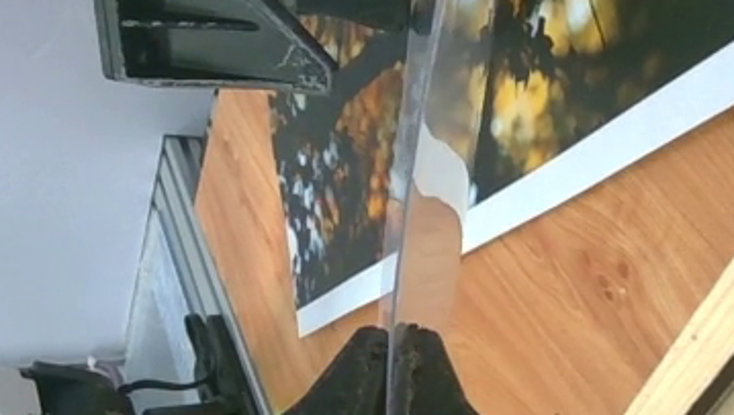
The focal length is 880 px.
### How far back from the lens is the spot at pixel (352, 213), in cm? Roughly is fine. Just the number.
46

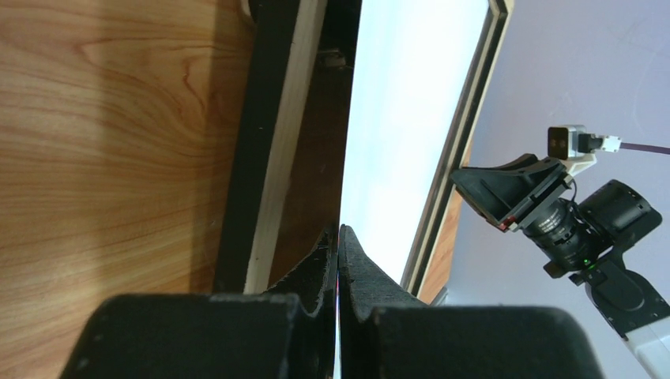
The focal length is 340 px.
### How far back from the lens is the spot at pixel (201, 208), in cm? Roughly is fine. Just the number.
17

